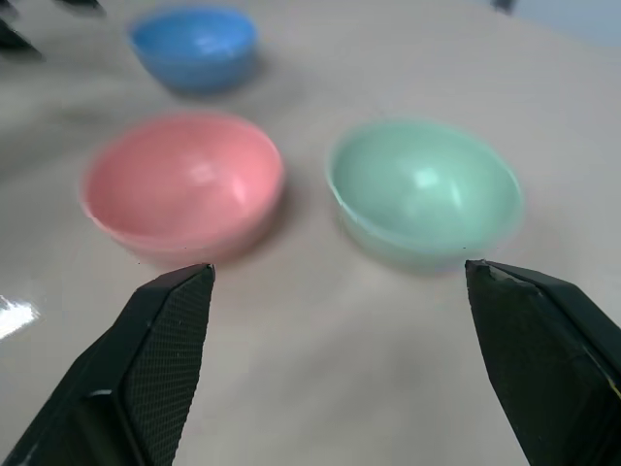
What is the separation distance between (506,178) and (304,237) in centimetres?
15.7

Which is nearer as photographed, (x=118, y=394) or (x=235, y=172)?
(x=118, y=394)

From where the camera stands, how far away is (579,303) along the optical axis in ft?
0.22

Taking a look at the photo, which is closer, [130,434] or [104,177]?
[130,434]

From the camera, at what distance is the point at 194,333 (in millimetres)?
86

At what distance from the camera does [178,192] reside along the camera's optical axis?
30.6 centimetres

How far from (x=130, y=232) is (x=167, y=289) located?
0.21m

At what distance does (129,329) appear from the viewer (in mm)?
65

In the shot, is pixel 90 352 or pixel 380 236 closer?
pixel 90 352

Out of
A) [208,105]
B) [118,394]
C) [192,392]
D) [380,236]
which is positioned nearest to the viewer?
[118,394]

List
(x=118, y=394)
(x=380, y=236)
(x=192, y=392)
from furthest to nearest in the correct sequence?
(x=380, y=236) > (x=192, y=392) > (x=118, y=394)

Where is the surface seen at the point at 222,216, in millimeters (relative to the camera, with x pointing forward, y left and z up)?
(304, 66, 13)

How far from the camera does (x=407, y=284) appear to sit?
0.869ft

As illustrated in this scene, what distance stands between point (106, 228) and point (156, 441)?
19.4cm

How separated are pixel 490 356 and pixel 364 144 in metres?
0.25

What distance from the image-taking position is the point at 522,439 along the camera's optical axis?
0.07 metres

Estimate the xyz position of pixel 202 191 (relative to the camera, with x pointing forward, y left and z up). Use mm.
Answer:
(315, 85, 33)

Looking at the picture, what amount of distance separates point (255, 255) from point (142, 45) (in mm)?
286

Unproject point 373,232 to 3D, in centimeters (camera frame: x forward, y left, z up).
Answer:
(25.4, -4.5, 0.0)

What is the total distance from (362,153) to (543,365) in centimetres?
26.2

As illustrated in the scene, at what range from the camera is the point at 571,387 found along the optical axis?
0.06 meters

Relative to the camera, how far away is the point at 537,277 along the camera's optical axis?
78 millimetres

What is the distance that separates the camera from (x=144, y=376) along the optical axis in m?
0.06
